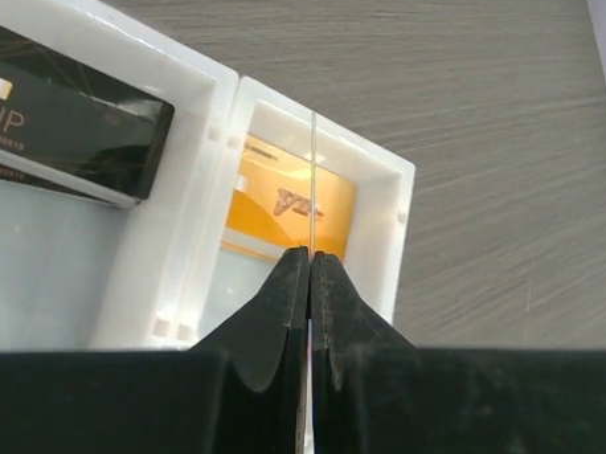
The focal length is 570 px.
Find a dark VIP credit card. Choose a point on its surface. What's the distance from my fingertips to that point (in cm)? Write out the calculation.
Where the fingertips would meet: at (305, 264), depth: about 14.9 cm
Dark VIP credit card: at (46, 109), depth: about 25.7 cm
Forward = object depth - fingertip depth = 25.7 - 14.9 = 10.8 cm
Right of the fingertips: about -11.9 cm
Down from the fingertips: about -5.6 cm
Straight-line distance = sqrt(forward^2 + right^2 + down^2) = sqrt(10.8^2 + (-11.9)^2 + (-5.6)^2) = 17.0 cm
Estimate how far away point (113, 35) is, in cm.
24.6
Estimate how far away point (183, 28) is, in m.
0.35
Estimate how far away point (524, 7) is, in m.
0.57
